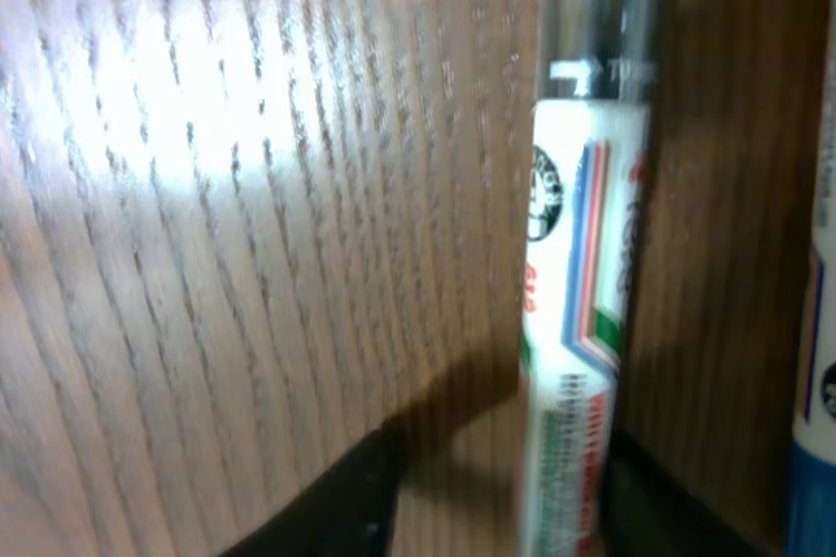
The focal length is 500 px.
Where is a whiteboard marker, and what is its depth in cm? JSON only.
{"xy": [595, 31], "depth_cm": 5.7}
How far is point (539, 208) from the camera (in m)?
0.065
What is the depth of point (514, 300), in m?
0.086
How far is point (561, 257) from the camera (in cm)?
6.5
